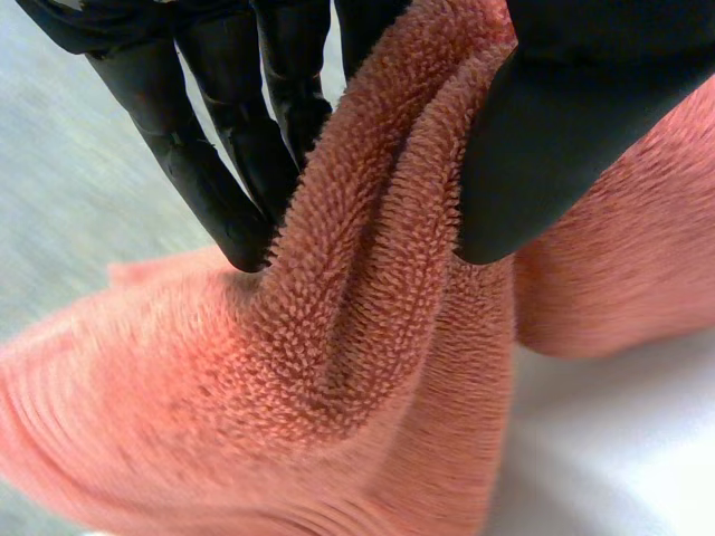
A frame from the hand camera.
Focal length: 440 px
Looking at this photo, what's the depth of the spot at column 47, row 313 in mm? Answer: 554 millimetres
Report the depth value at the spot at column 107, row 266. In mm, please. Answer: 567 millimetres
What is the Euclidean distance between the spot at column 107, row 266 and the spot at column 47, row 313 in mm? Answer: 93 millimetres
